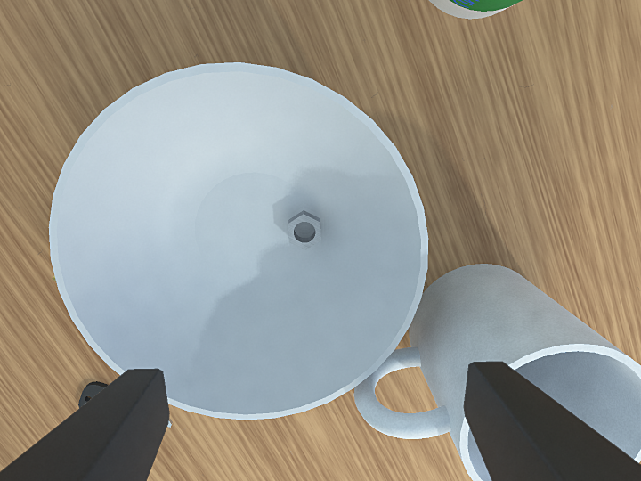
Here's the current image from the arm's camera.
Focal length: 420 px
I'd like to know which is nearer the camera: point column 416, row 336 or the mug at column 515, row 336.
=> The mug at column 515, row 336.
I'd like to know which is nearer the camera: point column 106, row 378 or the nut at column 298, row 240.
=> The nut at column 298, row 240.
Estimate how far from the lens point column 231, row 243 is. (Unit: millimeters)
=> 214 mm.
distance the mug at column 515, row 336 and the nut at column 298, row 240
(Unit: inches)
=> 4.1 in.
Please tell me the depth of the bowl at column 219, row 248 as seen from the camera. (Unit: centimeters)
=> 21.5 cm.
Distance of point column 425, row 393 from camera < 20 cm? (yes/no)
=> No.
